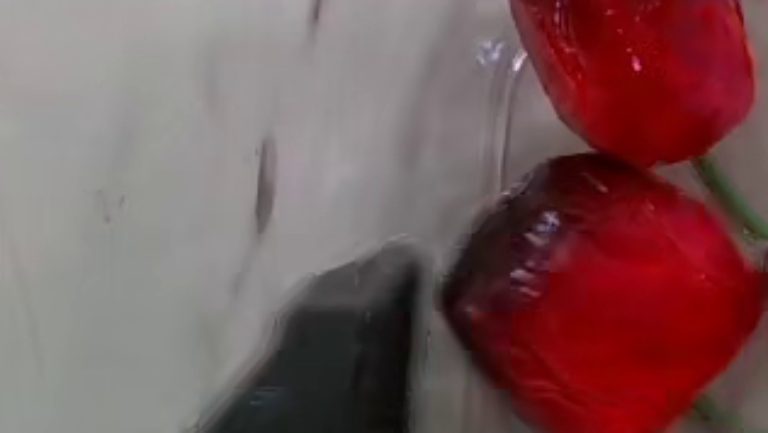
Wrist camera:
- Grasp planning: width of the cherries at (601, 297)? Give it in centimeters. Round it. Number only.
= 3
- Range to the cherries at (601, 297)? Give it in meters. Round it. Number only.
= 0.09
